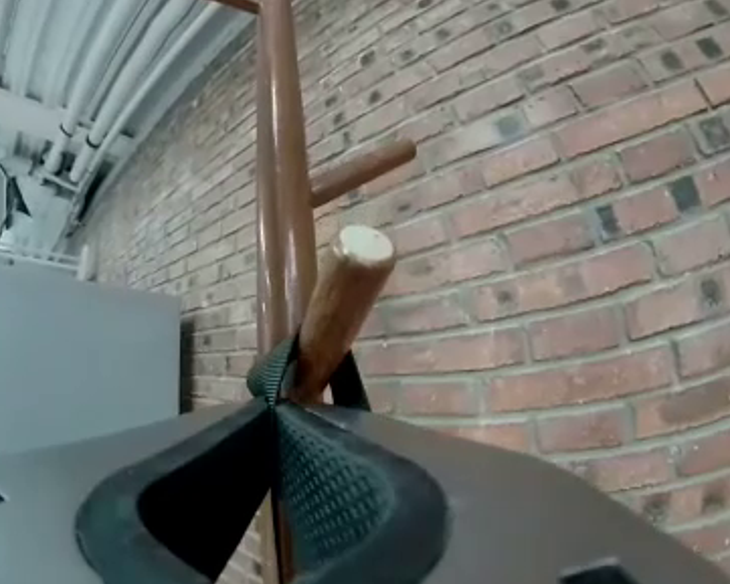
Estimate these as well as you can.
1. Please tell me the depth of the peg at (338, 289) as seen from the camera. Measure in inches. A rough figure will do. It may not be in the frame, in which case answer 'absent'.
4
